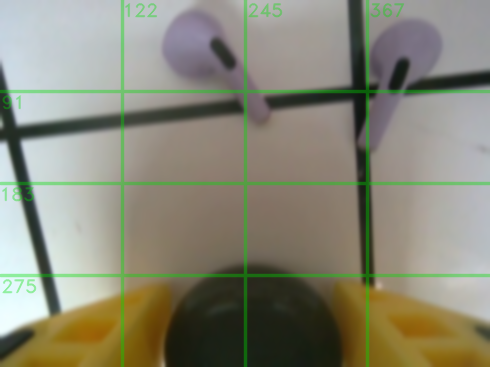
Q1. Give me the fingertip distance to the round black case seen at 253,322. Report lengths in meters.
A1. Around 0.02 m

